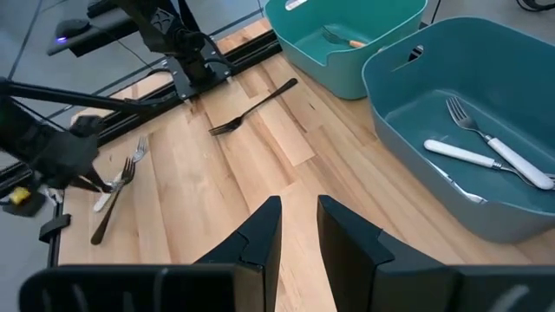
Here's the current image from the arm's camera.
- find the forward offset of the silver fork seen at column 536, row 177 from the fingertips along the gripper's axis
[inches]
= 8.5
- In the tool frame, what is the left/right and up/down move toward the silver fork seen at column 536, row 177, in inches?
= right: 12.1, then down: 3.4
